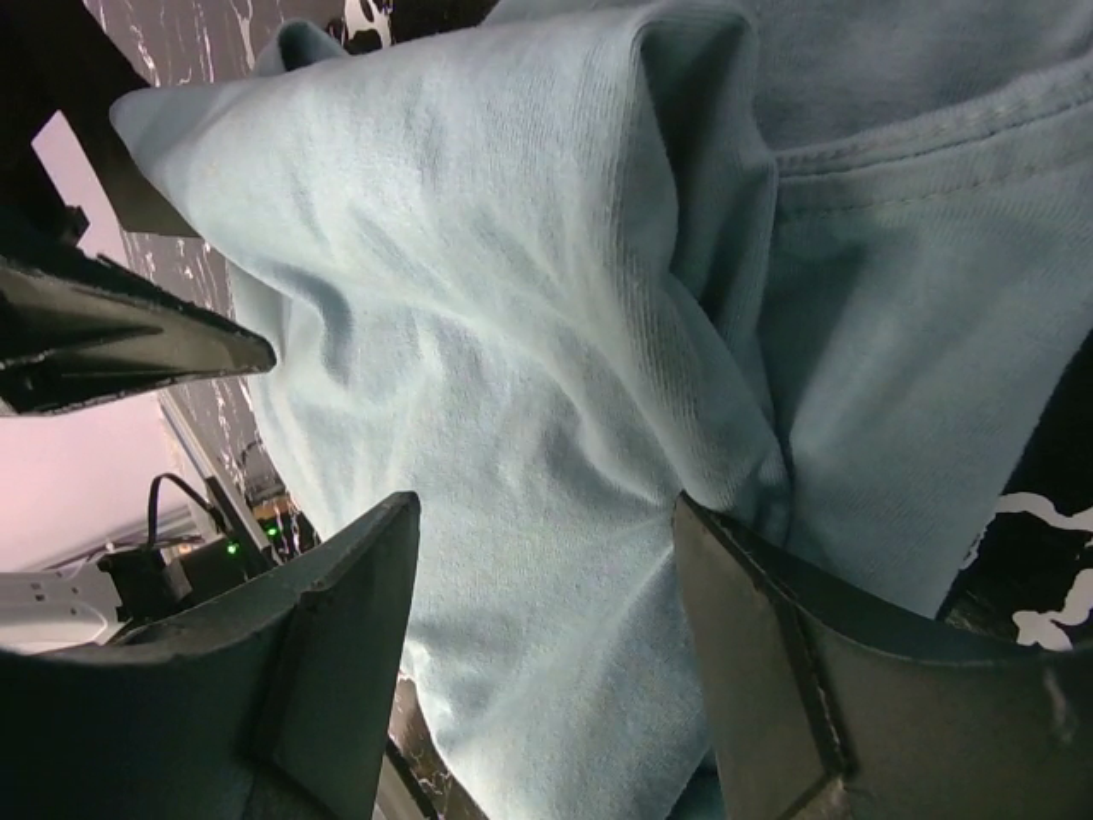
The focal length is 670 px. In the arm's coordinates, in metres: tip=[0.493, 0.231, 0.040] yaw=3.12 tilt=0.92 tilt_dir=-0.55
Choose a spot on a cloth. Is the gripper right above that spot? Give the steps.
Cloth: pixel (552, 294)
Going straight down, the gripper lands at: (566, 494)
Offset right in the picture ≈ 0.005 m, ignoring height (the point only appears left of the landing spot because of the viewpoint)
Offset up in the picture ≈ 0.049 m
Picture right, in the arm's axes = (cos(yaw), sin(yaw)) = (cos(3.12), sin(3.12)) = (-1.000, 0.022)
Picture up, in the arm's axes = (-sin(yaw), cos(yaw)) = (-0.022, -1.000)
Move = offset right × picture right + offset up × picture up = 0.005 × (-1.000, 0.022) + 0.049 × (-0.022, -1.000) = (-0.006, -0.049) m
New position = tip + move = (0.493, 0.231) + (-0.006, -0.049) = (0.487, 0.182) m
Distance to move = √((-0.006)² + (-0.049)²) = 0.049 m
Lined up (within 0.02 m)? 0.049 ≥ 0.02, so no
